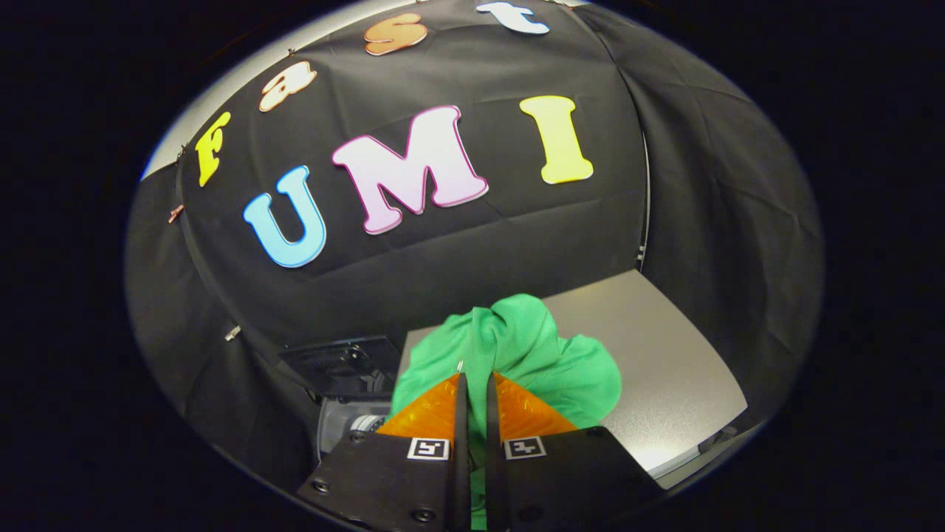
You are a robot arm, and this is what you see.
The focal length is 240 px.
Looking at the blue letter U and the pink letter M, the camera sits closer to the pink letter M.
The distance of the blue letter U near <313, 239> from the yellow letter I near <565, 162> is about 30.6 inches.
